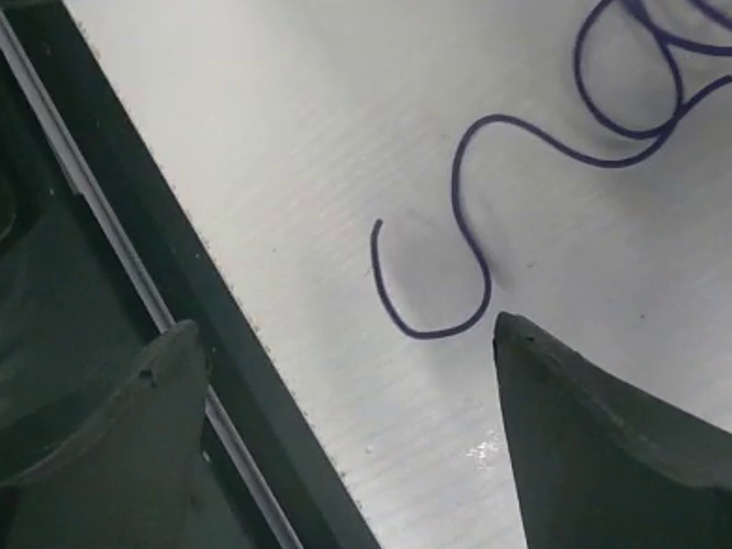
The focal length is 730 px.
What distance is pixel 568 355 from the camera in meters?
0.123

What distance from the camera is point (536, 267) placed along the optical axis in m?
0.186

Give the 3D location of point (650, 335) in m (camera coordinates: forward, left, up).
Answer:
(0.177, -0.069, -0.015)

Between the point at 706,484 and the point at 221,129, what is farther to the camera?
the point at 221,129

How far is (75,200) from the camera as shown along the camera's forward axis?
0.804ft

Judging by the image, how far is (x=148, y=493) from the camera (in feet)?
0.353

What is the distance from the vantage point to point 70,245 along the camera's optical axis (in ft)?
0.803

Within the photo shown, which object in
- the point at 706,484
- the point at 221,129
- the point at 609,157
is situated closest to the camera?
the point at 706,484

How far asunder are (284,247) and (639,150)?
101 mm

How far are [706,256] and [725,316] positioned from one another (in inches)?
0.57

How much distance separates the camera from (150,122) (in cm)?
22.9

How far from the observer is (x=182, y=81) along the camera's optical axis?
0.732 ft

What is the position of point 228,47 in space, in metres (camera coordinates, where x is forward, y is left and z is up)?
(0.215, 0.041, 0.068)

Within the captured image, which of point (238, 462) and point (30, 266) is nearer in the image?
point (238, 462)

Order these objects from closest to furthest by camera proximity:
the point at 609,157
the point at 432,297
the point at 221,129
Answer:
the point at 609,157
the point at 432,297
the point at 221,129

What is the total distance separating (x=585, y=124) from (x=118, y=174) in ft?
0.488

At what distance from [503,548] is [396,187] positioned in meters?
0.101

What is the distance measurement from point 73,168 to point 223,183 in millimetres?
62

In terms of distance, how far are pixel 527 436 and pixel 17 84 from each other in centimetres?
21.6

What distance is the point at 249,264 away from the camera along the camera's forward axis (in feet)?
0.722

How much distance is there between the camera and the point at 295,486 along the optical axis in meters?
0.224

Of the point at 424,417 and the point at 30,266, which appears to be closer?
the point at 424,417

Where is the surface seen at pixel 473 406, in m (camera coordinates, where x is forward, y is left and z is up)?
(0.197, -0.029, -0.035)
